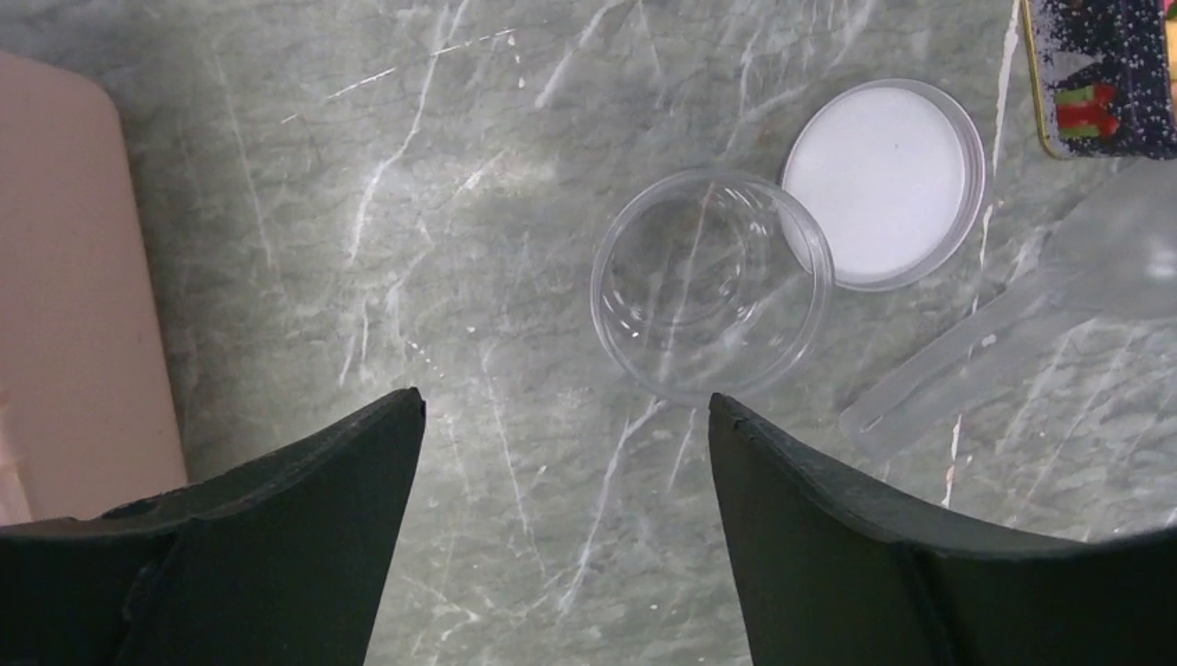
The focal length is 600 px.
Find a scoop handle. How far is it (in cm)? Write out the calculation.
Location: (920, 394)
Edge pixels: (855, 442), (1054, 298)
Apparent size = √((1054 - 855)² + (442 - 298)²) = 246 px
Actual size ≈ 10.8 cm
Depth = focal length · actual size / apparent size = 600 · 10.8 / 246 = 26.3 cm
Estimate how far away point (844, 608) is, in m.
0.071
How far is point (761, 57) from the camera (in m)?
0.239
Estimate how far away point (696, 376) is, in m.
0.276
